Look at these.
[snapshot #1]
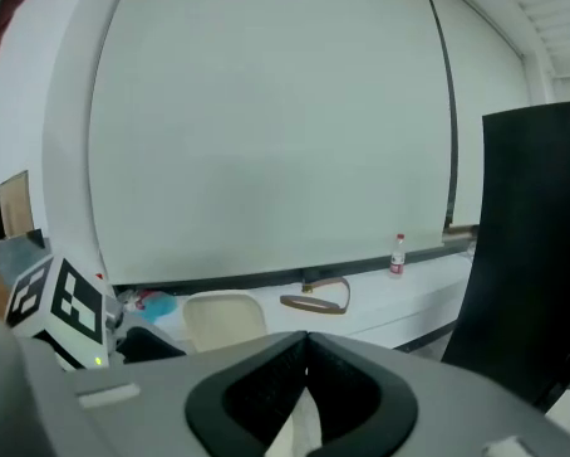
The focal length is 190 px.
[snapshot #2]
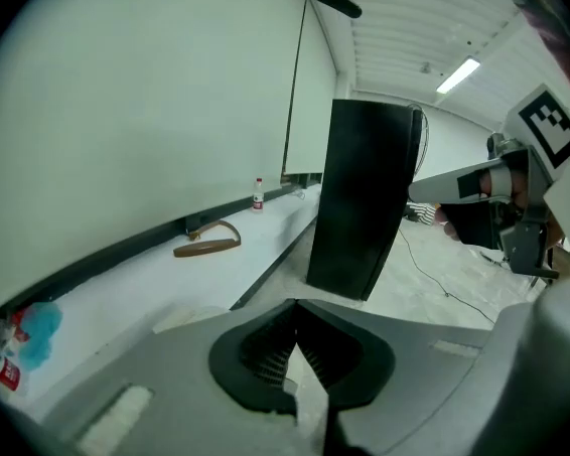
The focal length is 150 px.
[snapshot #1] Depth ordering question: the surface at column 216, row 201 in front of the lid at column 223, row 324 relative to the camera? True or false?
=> false
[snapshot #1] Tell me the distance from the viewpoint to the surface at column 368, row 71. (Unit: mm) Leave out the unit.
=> 643
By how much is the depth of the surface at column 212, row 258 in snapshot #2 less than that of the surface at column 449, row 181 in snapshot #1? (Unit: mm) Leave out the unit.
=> 288
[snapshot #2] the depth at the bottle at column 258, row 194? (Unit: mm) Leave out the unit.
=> 922
